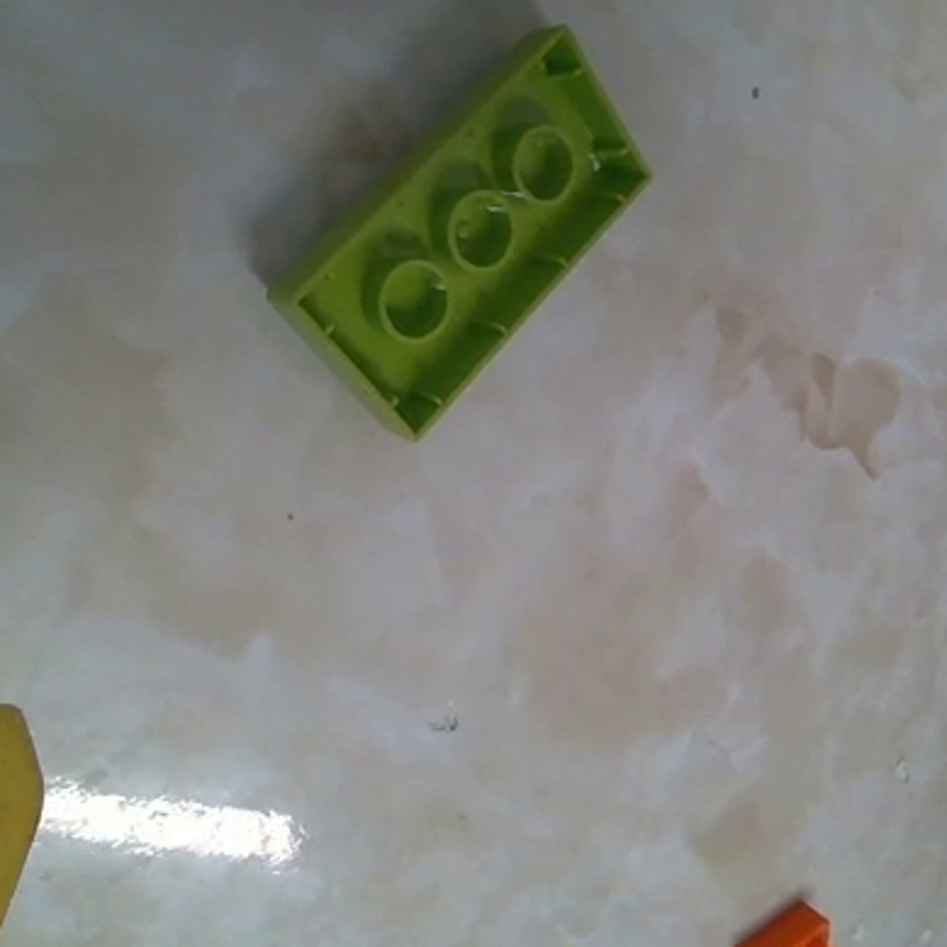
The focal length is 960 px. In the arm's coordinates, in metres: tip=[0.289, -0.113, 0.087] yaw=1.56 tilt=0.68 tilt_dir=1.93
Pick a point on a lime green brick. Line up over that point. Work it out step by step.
Lime green brick: pixel (463, 230)
Spot straight below the gripper: (230, 543)
Gap right in the picture: about 0.037 m
Gap up in the picture: about 0.048 m
Picture right, in the arm's axes = (cos(yaw), sin(yaw)) = (cos(1.56), sin(1.56)) = (0.011, 1.000)
Picture up, in the arm's axes = (-sin(yaw), cos(yaw)) = (-1.000, 0.011)
Move = gap right * picture right + gap up * picture up = 0.037 * (0.011, 1.000) + 0.048 * (-1.000, 0.011) = (-0.048, 0.038) m
Target = tip + move = (0.289, -0.113) + (-0.048, 0.038) = (0.241, -0.075) m
Distance to move = sqrt((-0.048)^2 + 0.038^2) = 0.061 m
Lined up already (within 0.02 m)? 0.061 >= 0.02, so no
